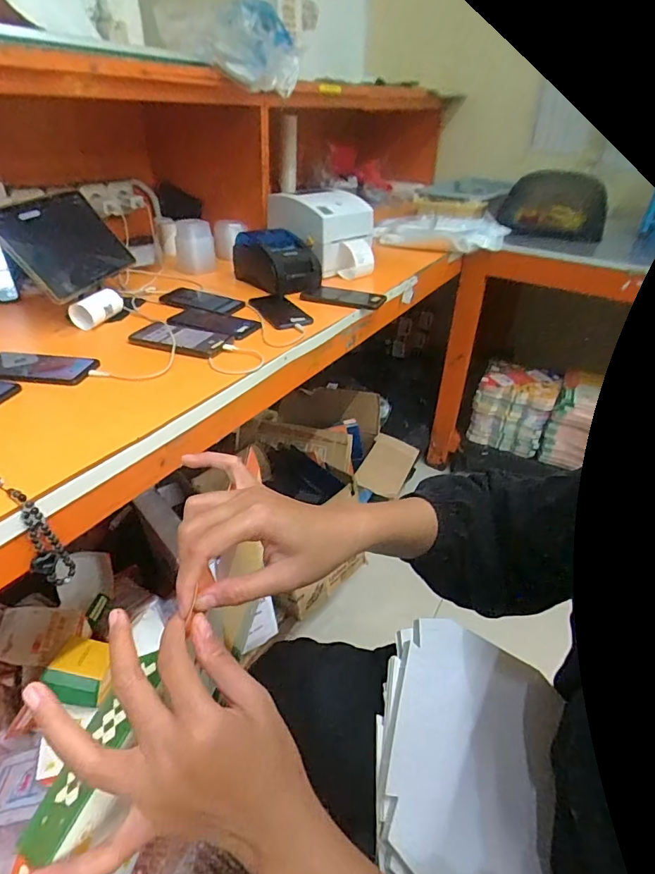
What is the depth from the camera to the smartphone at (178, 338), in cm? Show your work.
Edge pixels: (134, 332), (224, 349)
True span across the view ≈ 15.6 cm
Span in pixels = √((224 - 134)² + (349 - 332)²) = 92 px
Focal length ≈ 470 px
Depth = focal length × true span / span in pixels = 470 × 15.6 / 92 = 79.7 cm
